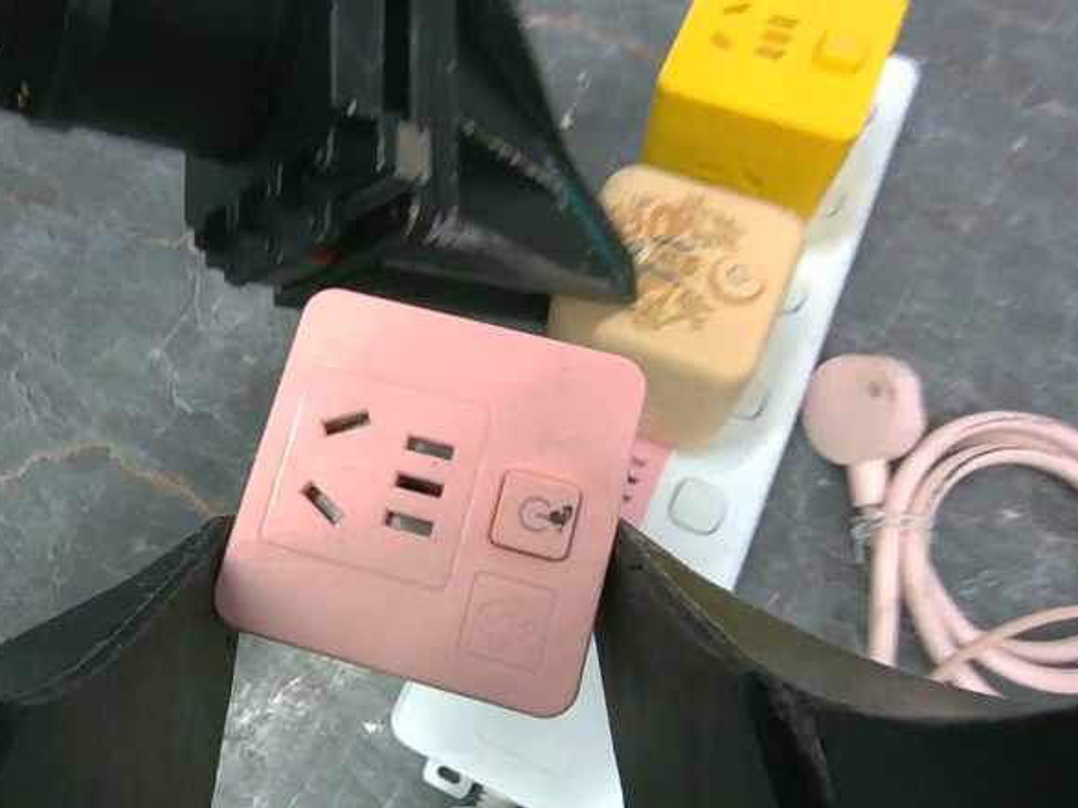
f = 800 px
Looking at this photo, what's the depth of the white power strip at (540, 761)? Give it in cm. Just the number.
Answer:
23
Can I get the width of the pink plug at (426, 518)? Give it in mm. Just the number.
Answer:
58
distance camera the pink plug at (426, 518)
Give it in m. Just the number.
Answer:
0.12
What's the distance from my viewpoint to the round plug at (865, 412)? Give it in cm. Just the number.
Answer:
25
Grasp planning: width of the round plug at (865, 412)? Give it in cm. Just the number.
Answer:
4
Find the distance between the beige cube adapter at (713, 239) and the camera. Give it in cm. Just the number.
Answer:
21
